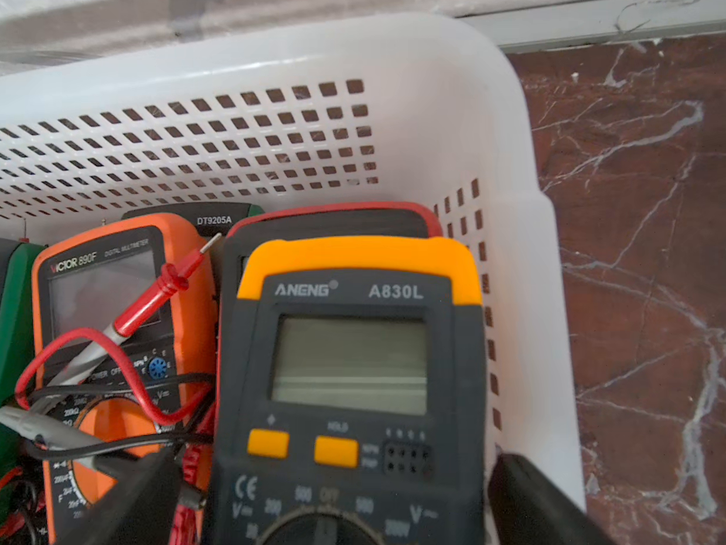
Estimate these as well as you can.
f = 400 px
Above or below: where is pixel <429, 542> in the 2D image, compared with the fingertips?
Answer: Pixel <429, 542> appears below the fingertips in the 2D image.
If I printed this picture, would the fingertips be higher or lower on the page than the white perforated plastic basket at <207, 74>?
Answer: In the picture, the fingertips appear lower than the white perforated plastic basket at <207, 74>.
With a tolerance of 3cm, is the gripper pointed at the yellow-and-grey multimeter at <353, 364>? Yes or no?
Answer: yes
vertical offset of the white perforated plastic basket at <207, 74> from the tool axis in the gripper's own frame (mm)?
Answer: The gripper should go 75mm up.
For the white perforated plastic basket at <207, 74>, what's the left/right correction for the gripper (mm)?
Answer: Roughly 47mm to the left.
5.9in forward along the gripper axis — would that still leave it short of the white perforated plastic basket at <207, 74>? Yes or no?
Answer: no
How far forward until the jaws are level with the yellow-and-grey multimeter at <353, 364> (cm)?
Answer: Around 1.6cm forward.
